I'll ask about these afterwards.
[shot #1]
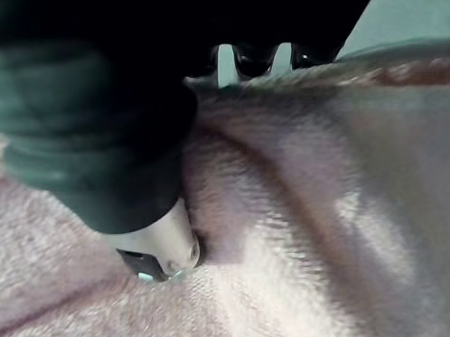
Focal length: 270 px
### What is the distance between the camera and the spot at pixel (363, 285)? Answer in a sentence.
The distance between the camera and the spot at pixel (363, 285) comes out to 9.0 centimetres.

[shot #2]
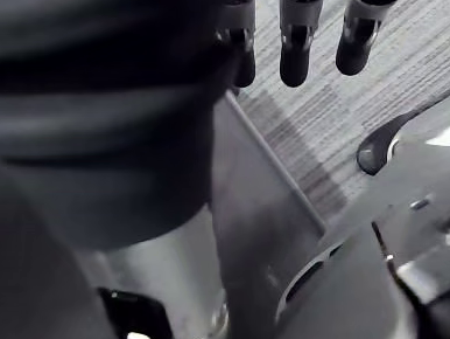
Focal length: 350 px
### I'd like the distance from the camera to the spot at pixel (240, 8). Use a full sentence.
From the look of it, the spot at pixel (240, 8) is 12.5 centimetres from the camera.

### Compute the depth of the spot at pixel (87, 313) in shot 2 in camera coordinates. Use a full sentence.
The depth at the spot at pixel (87, 313) in shot 2 is 10.4 centimetres.

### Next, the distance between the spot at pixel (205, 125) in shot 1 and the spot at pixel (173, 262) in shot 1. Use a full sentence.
The distance of the spot at pixel (205, 125) in shot 1 from the spot at pixel (173, 262) in shot 1 is about 4.2 centimetres.

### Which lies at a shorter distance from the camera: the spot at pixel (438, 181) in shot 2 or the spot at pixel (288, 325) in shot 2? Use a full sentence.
In the depth comparison of the spot at pixel (438, 181) in shot 2 and the spot at pixel (288, 325) in shot 2, the closer one is the spot at pixel (438, 181) in shot 2.

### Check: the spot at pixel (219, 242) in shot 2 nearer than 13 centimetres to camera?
no

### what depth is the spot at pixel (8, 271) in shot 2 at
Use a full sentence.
The spot at pixel (8, 271) in shot 2 appears at a camera distance of 9.3 centimetres.

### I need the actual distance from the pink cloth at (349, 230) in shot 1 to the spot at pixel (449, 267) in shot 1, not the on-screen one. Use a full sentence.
The real-world distance between the pink cloth at (349, 230) in shot 1 and the spot at pixel (449, 267) in shot 1 is approximately 4.5 centimetres.

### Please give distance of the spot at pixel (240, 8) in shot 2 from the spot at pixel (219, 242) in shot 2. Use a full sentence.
The estimated distance from the spot at pixel (219, 242) in shot 2 to the spot at pixel (240, 8) in shot 2 is 10.0 centimetres.

